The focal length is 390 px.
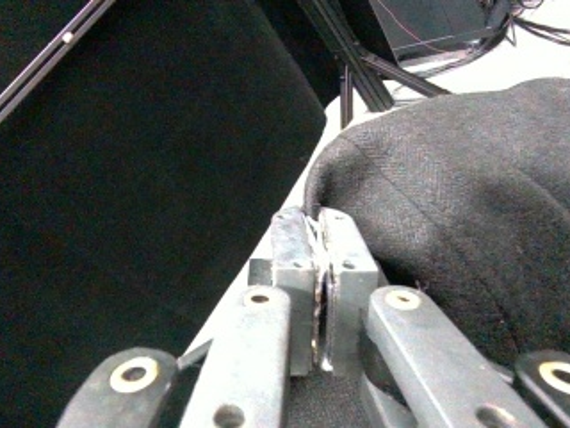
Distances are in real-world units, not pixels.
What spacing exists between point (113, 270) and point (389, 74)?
4.143ft

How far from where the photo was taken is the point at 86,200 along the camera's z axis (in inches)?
44.30

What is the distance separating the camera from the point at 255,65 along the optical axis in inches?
55.45

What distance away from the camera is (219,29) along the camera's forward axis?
1.29m

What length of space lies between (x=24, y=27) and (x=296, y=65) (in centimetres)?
91.5

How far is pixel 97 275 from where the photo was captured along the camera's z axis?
1.18 meters

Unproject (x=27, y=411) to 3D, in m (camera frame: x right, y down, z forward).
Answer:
(-0.763, 0.584, 1.121)

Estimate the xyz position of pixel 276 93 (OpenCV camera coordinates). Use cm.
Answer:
(-3.1, -46.4, 149.2)

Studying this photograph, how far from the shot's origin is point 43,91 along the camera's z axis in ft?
3.31

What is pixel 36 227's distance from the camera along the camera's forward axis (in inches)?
41.64

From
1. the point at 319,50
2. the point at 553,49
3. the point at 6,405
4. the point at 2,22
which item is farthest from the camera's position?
the point at 319,50

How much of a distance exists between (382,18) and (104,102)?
1.15m

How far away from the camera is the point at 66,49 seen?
39.39 inches

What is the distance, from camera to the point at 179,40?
120.9 centimetres

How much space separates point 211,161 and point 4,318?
0.77m

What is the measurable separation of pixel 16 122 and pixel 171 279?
65.7cm

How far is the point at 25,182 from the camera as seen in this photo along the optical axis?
1.02 metres

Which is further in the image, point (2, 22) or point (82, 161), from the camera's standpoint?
point (82, 161)

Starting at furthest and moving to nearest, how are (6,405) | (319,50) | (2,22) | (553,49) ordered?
(319,50)
(553,49)
(6,405)
(2,22)

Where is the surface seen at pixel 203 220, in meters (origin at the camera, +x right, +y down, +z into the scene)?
(-0.289, 0.022, 1.374)

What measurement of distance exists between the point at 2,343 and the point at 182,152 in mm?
757

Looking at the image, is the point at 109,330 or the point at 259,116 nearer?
the point at 109,330
